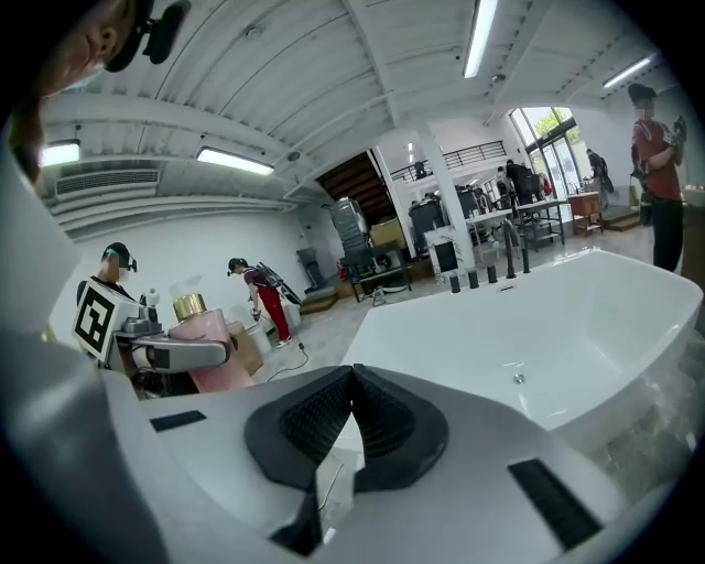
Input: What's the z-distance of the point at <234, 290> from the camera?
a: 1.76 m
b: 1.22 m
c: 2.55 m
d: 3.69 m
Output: c
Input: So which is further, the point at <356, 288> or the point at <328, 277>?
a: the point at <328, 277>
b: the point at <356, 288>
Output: a
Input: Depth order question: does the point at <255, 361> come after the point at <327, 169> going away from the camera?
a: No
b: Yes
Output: a
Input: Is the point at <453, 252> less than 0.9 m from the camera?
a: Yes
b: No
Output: b
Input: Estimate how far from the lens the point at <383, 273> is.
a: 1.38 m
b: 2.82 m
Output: b
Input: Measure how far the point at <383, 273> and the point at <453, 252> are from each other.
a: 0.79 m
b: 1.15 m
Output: b
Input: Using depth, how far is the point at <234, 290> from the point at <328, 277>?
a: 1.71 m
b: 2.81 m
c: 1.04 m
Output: b
